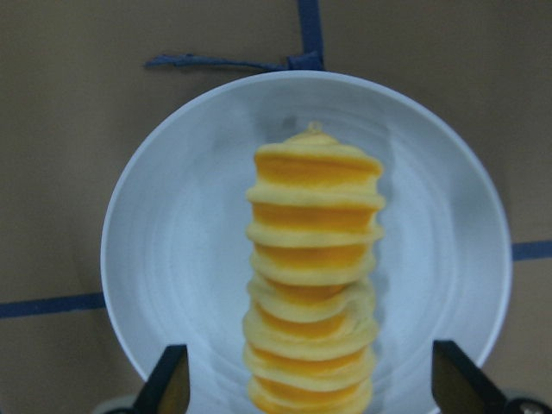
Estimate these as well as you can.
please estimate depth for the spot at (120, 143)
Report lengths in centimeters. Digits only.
21.6
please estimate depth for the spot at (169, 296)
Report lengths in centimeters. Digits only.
22.3
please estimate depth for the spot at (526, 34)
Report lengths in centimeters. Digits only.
18.8
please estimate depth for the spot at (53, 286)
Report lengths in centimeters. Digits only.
23.9
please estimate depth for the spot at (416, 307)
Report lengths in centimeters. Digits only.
21.5
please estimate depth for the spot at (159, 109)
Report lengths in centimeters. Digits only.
21.0
